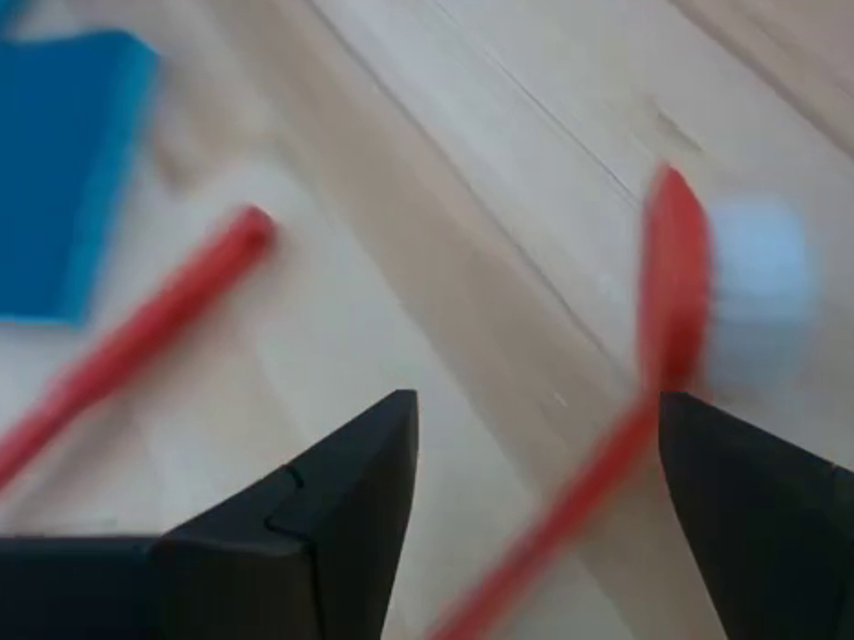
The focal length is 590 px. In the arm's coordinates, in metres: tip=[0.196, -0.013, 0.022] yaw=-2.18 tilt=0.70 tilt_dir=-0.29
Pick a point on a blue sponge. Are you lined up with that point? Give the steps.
Blue sponge: pixel (17, 240)
Where the gripper would land, going straight down: (566, 433)
Offset right in the image ≈ -0.166 m
Offset up in the image ≈ 0.061 m
Image right, in the arm's axes = (cos(yaw), sin(yaw)) = (cos(-2.18), sin(-2.18)) = (-0.572, -0.820)
Image up, in the arm's axes = (-sin(yaw), cos(yaw)) = (0.820, -0.572)
Move = offset right × image right + offset up × image up = -0.166 × (-0.572, -0.820) + 0.061 × (0.820, -0.572) = (0.145, 0.101) m
Target = tip + move = (0.196, -0.013) + (0.145, 0.101) = (0.341, 0.088) m
Length of the move = √(0.145² + 0.101²) = 0.177 m
Lined up (within 0.02 m)? 0.177 ≥ 0.02, so no
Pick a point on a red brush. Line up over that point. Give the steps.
Red brush: pixel (220, 264)
Where the gripper would land, going straight down: (566, 433)
Offset right in the image ≈ -0.097 m
Offset up in the image ≈ 0.050 m
Image right, in the arm's axes = (cos(yaw), sin(yaw)) = (cos(-2.18), sin(-2.18)) = (-0.572, -0.820)
Image up, in the arm's axes = (-sin(yaw), cos(yaw)) = (0.820, -0.572)
Move = offset right × image right + offset up × image up = -0.097 × (-0.572, -0.820) + 0.050 × (0.820, -0.572) = (0.096, 0.051) m
Target = tip + move = (0.196, -0.013) + (0.096, 0.051) = (0.292, 0.038) m
Length of the move = √(0.096² + 0.051²) = 0.109 m
Lined up before the move (within 0.02 m)? 0.109 ≥ 0.02, so no
